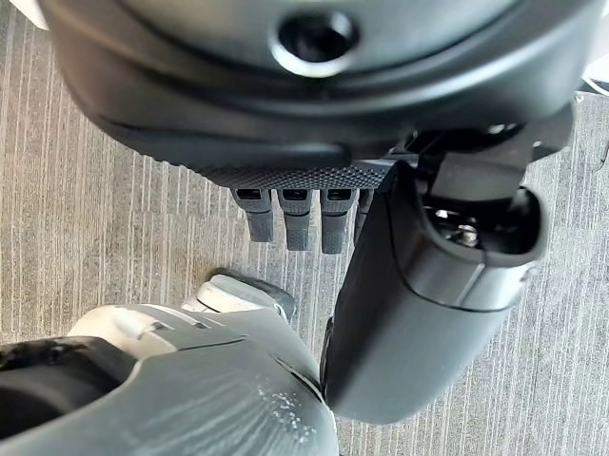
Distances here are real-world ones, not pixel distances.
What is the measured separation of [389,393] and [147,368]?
4.62 inches

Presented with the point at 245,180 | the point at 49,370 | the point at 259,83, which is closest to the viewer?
the point at 259,83

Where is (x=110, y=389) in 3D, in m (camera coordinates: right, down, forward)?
(-0.093, 0.067, 0.128)

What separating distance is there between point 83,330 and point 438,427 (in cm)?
73.0

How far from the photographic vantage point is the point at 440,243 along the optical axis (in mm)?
60

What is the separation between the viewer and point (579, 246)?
653 mm

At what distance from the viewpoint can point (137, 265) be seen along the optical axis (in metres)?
0.605

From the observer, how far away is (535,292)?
648 mm

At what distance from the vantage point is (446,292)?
0.213ft

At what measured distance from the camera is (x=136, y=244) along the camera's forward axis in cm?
60.3

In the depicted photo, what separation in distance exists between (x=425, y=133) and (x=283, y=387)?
6.88 inches

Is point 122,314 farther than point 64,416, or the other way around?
point 122,314

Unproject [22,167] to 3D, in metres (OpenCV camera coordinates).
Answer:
(-0.612, -0.148, 0.589)

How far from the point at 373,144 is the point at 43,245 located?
30.75 inches

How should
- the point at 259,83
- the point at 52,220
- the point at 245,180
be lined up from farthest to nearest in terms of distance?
the point at 52,220 → the point at 245,180 → the point at 259,83

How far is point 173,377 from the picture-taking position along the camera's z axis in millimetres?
143

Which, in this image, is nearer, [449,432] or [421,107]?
[421,107]

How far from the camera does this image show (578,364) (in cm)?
67.8

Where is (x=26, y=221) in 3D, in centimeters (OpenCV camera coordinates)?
(-59.7, -3.5, 58.4)

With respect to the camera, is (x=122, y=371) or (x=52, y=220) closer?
(x=122, y=371)

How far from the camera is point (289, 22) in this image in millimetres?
49

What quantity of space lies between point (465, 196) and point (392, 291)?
28mm

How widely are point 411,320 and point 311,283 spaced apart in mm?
535
